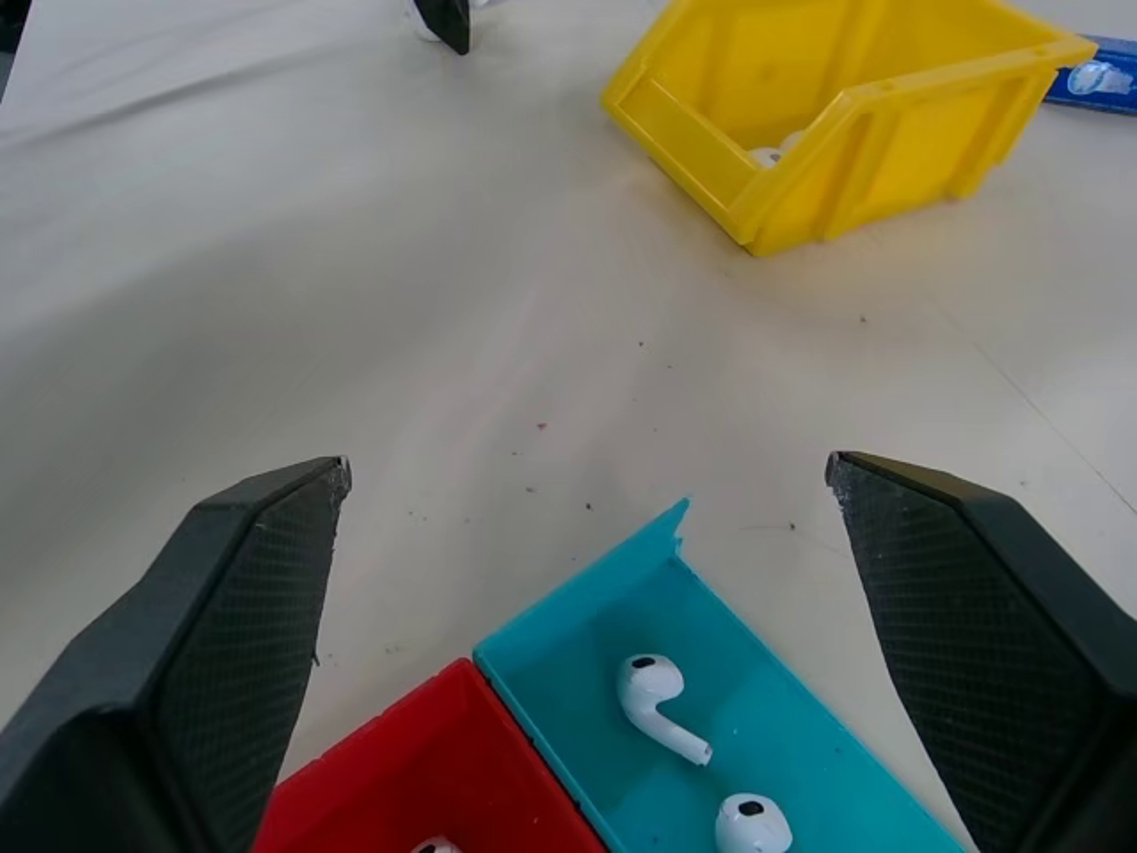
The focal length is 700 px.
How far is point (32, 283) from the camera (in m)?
0.293
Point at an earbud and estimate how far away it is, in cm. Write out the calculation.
Location: (752, 825)
Edge pixels: (716, 822), (786, 822)
Span in pixels = 786 - 716 = 70 px
True span ~ 1.6 cm
Depth = focal length * true span / span in pixels = 700 * 1.6 / 70 = 16.0 cm
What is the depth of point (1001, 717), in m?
0.066
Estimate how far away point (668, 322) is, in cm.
29.8
